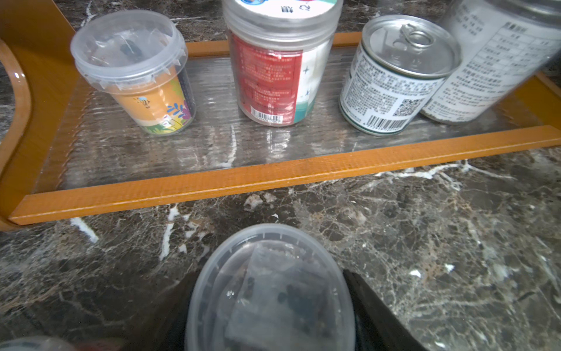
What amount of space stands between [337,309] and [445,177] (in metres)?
0.185

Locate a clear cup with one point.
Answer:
(134, 73)

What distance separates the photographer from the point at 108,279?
14.1cm

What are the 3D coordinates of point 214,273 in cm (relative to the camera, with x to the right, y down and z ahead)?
(-2.7, 4.3, 8.7)

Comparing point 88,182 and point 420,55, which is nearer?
point 420,55

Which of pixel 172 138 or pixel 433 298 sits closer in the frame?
pixel 433 298

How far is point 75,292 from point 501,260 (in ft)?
1.052

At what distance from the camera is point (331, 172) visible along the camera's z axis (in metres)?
0.160

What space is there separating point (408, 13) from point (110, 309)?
52.2cm

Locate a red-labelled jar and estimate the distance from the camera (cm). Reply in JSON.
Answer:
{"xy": [273, 67], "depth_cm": 14.0}

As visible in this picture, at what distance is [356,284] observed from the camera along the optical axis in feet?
0.249

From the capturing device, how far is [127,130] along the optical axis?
7.82 inches

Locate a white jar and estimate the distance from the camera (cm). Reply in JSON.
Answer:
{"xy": [498, 61], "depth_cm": 14.5}

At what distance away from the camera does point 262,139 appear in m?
0.200

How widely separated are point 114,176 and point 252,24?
16.6 cm

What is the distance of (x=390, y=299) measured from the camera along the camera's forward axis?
141mm

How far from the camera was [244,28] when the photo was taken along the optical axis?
0.126m

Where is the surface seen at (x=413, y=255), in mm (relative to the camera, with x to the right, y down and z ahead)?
(110, 63, 156)

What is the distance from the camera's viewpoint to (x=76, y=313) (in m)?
0.131

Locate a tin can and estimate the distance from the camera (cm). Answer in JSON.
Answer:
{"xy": [394, 75], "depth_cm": 14.4}
